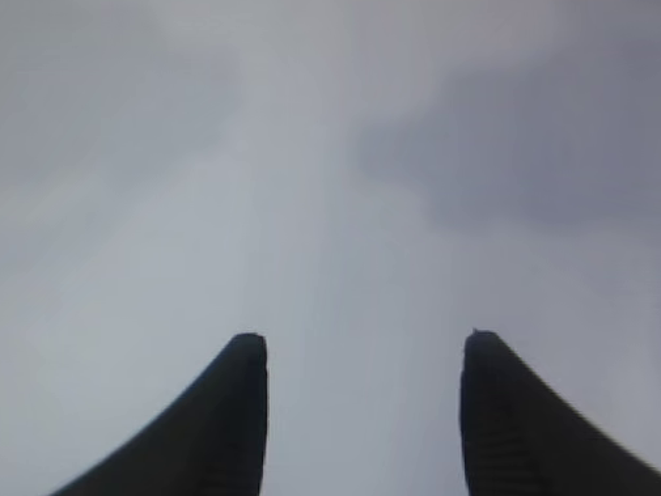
What's the depth to point (56, 359)? I need it in centimetres.
27
How far does point (389, 445) lie from the point of view of this shot? I need it in centimetres.
28
How far from the camera would you say point (248, 190) is? I need it in centimetres.
26
How far does the camera sit from point (504, 223)? I need it in centimetres.
27
Need depth of point (440, 423) from the camera. I need it in centimetres.
28
